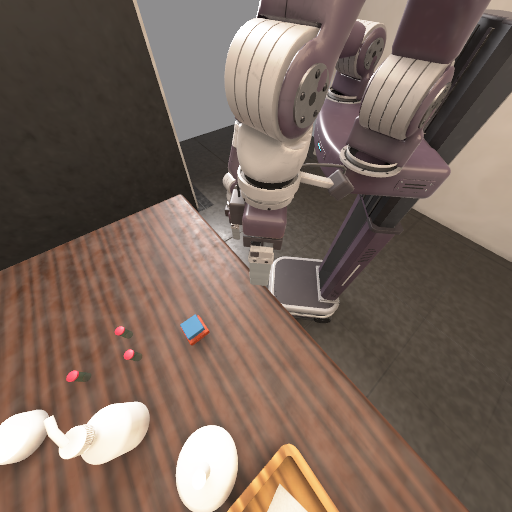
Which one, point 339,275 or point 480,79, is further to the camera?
point 339,275

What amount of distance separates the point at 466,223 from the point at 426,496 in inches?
88.84

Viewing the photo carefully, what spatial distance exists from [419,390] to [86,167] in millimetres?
2419

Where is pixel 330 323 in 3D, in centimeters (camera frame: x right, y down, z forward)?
(53.2, 48.2, 138.2)

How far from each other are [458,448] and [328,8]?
1.793 metres

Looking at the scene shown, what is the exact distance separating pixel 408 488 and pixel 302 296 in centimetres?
84.6

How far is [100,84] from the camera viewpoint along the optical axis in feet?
3.267

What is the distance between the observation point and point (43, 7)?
0.771 metres

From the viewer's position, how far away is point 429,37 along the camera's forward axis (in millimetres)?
260

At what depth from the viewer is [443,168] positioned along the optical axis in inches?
15.84

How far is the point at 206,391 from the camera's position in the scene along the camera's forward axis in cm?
52.8

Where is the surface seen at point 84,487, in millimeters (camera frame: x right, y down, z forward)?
(-378, 511, 427)

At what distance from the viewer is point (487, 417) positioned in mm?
1093

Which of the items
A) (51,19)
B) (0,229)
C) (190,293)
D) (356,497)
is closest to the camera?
(356,497)

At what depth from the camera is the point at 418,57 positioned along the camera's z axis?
0.282m

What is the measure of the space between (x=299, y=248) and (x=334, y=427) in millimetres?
1383

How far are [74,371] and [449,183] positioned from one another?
8.928 ft

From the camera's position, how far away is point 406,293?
1519 mm

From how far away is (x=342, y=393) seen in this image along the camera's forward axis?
52.8 centimetres

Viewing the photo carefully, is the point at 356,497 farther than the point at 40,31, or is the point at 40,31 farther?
the point at 40,31

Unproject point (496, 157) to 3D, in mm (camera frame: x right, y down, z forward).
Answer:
(1822, -746, 1467)

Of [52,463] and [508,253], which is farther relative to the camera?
[508,253]

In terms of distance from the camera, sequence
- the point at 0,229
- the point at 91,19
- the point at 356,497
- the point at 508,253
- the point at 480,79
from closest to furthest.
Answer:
the point at 480,79, the point at 356,497, the point at 91,19, the point at 0,229, the point at 508,253
